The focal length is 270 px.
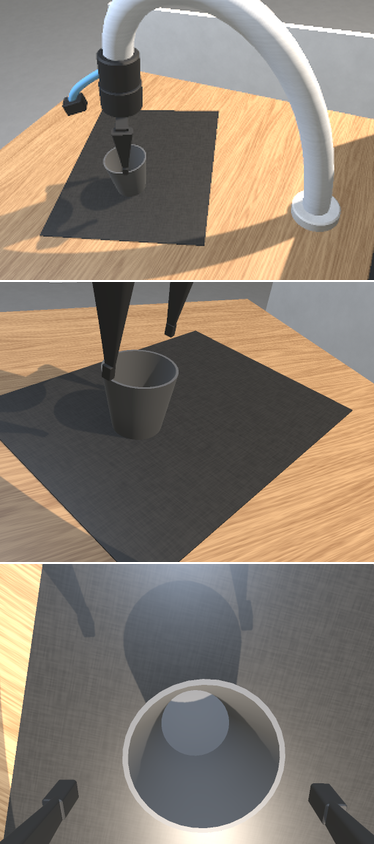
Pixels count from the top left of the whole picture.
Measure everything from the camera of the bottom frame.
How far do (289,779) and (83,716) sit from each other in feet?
0.611

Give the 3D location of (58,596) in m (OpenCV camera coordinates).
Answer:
(-0.098, -0.082, 0.207)

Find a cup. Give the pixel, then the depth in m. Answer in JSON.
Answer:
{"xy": [203, 755], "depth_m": 0.228}

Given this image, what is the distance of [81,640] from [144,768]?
0.377 feet

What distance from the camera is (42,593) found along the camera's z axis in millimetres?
206

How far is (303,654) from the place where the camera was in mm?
221

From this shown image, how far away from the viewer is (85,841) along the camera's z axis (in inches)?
9.68

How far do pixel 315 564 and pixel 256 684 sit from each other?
0.100 metres

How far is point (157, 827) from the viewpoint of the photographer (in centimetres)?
24.6

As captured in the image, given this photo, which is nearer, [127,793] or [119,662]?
[119,662]

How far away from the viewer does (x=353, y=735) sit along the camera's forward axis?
235 mm

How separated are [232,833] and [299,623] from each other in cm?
19.2

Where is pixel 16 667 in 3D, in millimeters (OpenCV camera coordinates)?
(-137, -30, 217)

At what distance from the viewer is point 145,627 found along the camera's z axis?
0.213 meters

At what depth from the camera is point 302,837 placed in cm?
25.2

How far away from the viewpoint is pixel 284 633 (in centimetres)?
21.8
